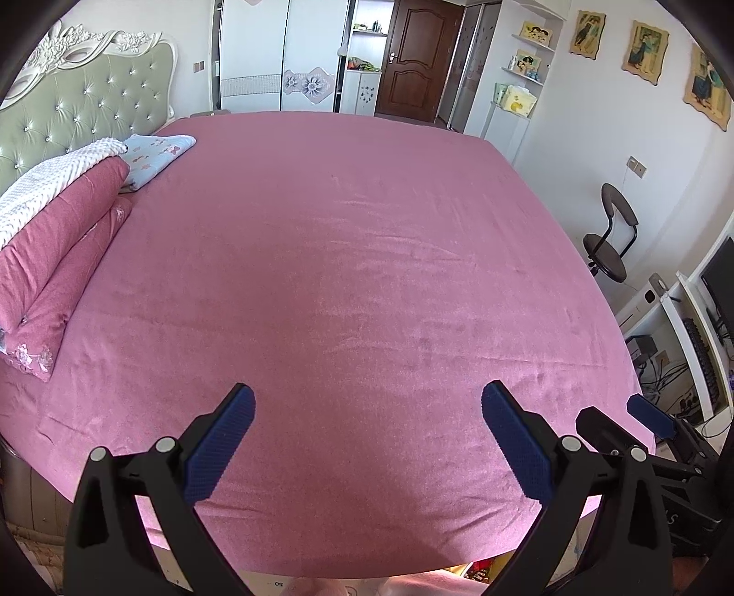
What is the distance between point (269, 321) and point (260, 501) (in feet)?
1.08

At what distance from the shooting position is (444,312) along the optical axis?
58.3cm

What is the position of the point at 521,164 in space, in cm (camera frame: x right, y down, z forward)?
(164.8, -153.4, 243.8)

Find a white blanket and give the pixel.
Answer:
(41, 192)

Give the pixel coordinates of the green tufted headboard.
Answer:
(82, 115)

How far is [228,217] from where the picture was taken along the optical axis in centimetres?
69.0

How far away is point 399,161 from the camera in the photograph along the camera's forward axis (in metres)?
1.03

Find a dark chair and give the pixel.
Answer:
(610,247)

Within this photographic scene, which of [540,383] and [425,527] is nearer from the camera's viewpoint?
[425,527]

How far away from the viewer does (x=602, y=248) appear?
1245 mm

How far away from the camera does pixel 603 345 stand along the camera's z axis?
59.0cm

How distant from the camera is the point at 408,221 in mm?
764

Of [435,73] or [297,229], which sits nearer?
[297,229]

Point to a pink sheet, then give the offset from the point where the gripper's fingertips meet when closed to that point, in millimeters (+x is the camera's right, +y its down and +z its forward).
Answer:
[358,284], offset (-21, -80, 467)

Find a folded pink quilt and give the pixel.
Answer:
(55, 256)

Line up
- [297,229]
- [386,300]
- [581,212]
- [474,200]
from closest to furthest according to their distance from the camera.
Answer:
1. [386,300]
2. [297,229]
3. [474,200]
4. [581,212]

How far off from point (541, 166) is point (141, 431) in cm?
318.5

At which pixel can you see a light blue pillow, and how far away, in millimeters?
(156,156), 813 millimeters

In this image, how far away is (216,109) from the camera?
1928 millimetres

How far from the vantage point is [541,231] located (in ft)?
2.92

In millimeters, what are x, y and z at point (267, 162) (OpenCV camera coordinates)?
(-376, -534, 901)

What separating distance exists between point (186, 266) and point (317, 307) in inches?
13.91

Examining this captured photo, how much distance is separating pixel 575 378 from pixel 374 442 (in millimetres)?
490
